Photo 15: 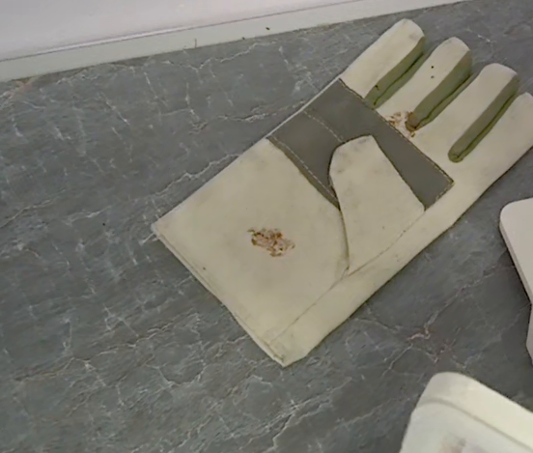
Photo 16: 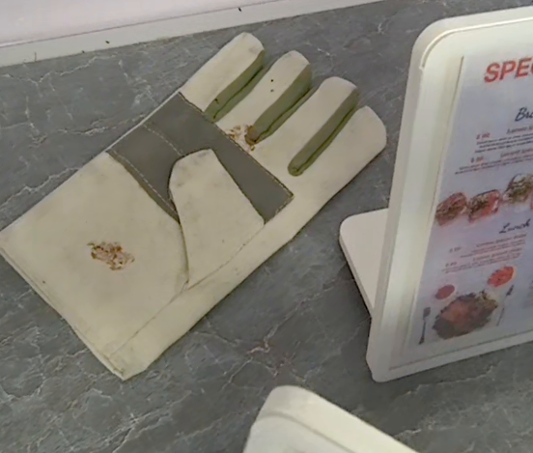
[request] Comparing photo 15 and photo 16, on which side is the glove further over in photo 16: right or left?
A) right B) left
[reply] B) left
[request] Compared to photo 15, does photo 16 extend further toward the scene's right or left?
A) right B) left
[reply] A) right
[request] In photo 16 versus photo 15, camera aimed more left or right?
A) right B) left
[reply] A) right
